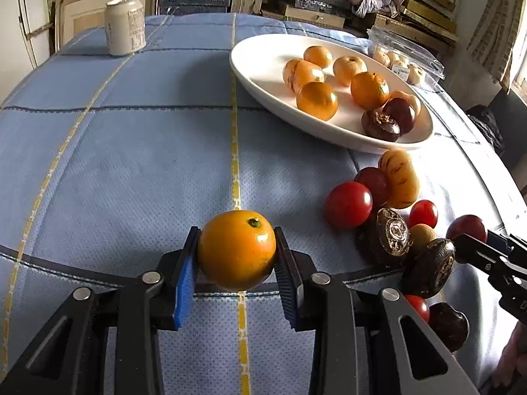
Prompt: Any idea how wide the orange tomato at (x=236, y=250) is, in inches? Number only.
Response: 1.3

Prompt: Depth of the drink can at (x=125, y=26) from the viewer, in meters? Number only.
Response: 0.269

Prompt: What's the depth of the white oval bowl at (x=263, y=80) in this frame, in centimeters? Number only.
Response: 25.7

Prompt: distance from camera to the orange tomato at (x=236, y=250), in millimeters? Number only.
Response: 93

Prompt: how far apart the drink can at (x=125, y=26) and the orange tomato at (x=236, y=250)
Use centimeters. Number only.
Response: 34.4

